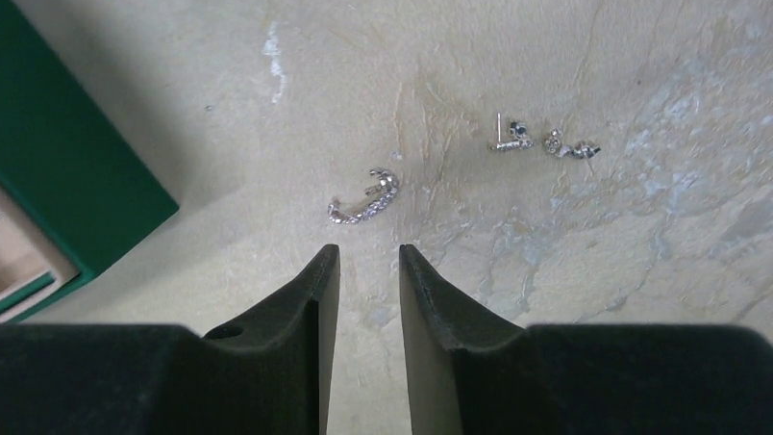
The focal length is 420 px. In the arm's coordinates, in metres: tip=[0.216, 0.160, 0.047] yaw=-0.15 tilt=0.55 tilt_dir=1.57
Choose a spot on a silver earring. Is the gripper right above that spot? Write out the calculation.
Silver earring: pixel (384, 190)
Spot straight below the gripper: (377, 215)
Offset right in the image ≈ 0.003 m
Offset up in the image ≈ 0.013 m
Image right, in the arm's axes = (cos(yaw), sin(yaw)) = (cos(-0.15), sin(-0.15)) = (0.989, -0.149)
Image up, in the arm's axes = (-sin(yaw), cos(yaw)) = (0.149, 0.989)
Move = offset right * image right + offset up * image up = 0.003 * (0.989, -0.149) + 0.013 * (0.149, 0.989) = (0.005, 0.012) m
New position = tip + move = (0.216, 0.160) + (0.005, 0.012) = (0.221, 0.172) m
Distance to move = sqrt(0.005^2 + 0.012^2) = 0.013 m
Lined up (within 0.02 m)? 0.013 < 0.02, so yes
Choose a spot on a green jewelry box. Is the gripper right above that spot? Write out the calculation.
Green jewelry box: pixel (46, 148)
Spot straight below the gripper: (377, 215)
Offset right in the image ≈ -0.112 m
Offset up in the image ≈ 0.037 m
Image right, in the arm's axes = (cos(yaw), sin(yaw)) = (cos(-0.15), sin(-0.15)) = (0.989, -0.149)
Image up, in the arm's axes = (-sin(yaw), cos(yaw)) = (0.149, 0.989)
Move = offset right * image right + offset up * image up = -0.112 * (0.989, -0.149) + 0.037 * (0.149, 0.989) = (-0.105, 0.053) m
New position = tip + move = (0.216, 0.160) + (-0.105, 0.053) = (0.111, 0.213) m
Distance to move = sqrt((-0.105)^2 + 0.053^2) = 0.118 m
Lined up (within 0.02 m)? 0.118 >= 0.02, so no
